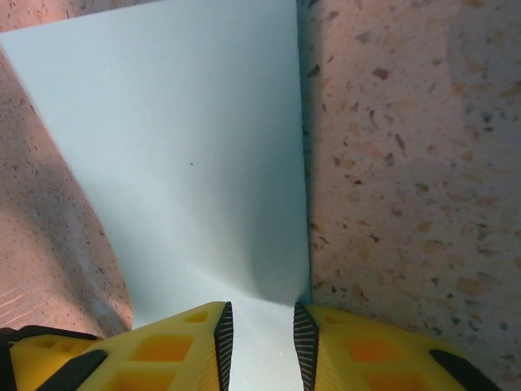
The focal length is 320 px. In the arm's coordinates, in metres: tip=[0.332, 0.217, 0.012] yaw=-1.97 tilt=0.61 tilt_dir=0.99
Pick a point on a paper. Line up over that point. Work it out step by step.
Paper: at (167, 101)
Spot straight below the gripper: (275, 307)
Gap right in the picture ≈ -0.037 m
Gap up in the picture ≈ 0.059 m
Picture right, in the arm's axes = (cos(yaw), sin(yaw)) = (cos(-1.97), sin(-1.97)) = (-0.389, -0.921)
Picture up, in the arm's axes = (-sin(yaw), cos(yaw)) = (0.921, -0.389)
Move = gap right * picture right + gap up * picture up = -0.037 * (-0.389, -0.921) + 0.059 * (0.921, -0.389) = (0.069, 0.011) m
New position = tip + move = (0.332, 0.217) + (0.069, 0.011) = (0.401, 0.228) m
Length of the move = sqrt(0.069^2 + 0.011^2) = 0.070 m
Lined up to begin with (within 0.02 m)? 0.070 >= 0.02, so no
